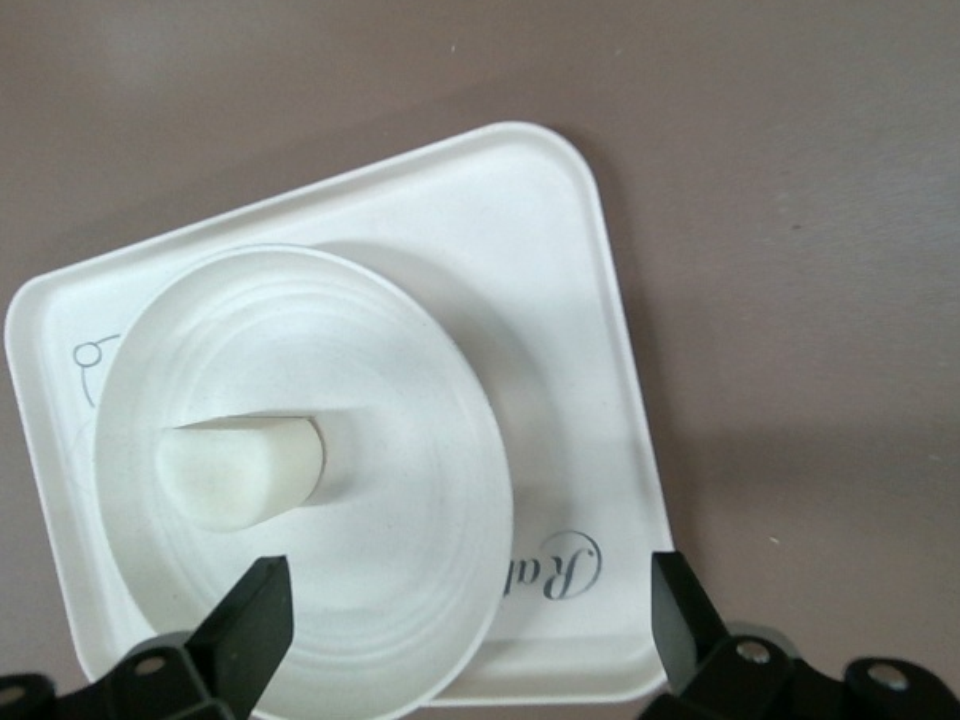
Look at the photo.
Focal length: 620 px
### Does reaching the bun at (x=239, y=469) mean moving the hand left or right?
left

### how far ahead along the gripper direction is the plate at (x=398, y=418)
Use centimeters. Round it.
10 cm

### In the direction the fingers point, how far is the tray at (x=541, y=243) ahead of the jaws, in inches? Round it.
3 in

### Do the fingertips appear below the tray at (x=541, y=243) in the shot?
yes

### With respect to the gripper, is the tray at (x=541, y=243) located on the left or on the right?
right

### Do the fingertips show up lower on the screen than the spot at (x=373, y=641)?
no

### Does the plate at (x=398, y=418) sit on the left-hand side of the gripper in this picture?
yes

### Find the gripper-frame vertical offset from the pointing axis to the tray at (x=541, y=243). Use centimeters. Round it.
9 cm up

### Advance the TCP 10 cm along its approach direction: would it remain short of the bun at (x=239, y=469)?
no

